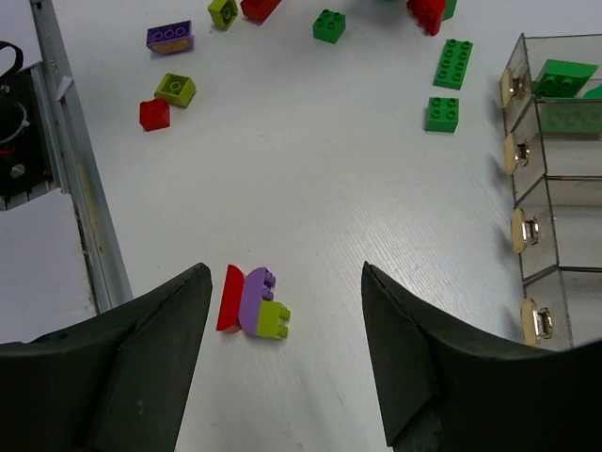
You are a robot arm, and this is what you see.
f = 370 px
The vertical direction in the picture that takes the purple brick at (172, 38) to the small green brick at (444, 108) is down.
The horizontal direction the purple brick at (172, 38) must move in the image to reach the green lego at (454, 58) is right.
For the purple brick at (172, 38) to get to the small green brick at (444, 108), it must be dragged across the image to the right.
